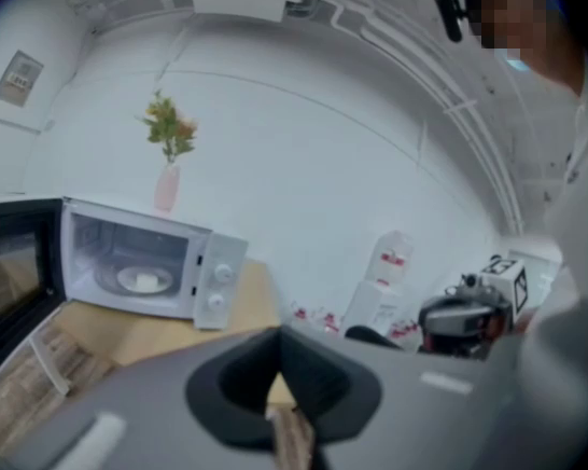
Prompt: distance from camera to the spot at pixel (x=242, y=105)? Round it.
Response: 106 cm

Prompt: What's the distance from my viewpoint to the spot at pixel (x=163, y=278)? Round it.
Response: 35 cm

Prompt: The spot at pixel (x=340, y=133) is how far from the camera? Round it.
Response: 127 cm

